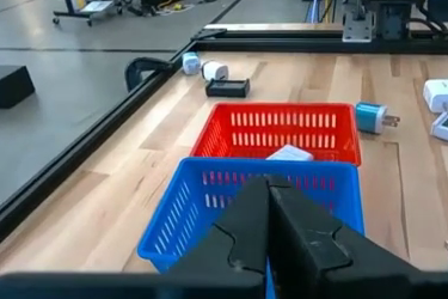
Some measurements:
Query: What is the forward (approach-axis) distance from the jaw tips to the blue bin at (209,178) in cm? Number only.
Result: 21.9
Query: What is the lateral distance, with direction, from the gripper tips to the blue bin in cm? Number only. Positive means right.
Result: -3.0
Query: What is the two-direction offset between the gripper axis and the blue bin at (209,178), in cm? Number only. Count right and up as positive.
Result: [-3.0, -11.4]
